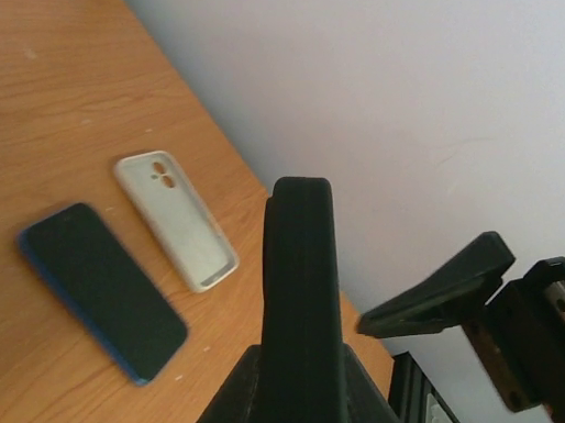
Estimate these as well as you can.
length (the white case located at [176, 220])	15.4 cm.
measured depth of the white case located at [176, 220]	43.8 cm.
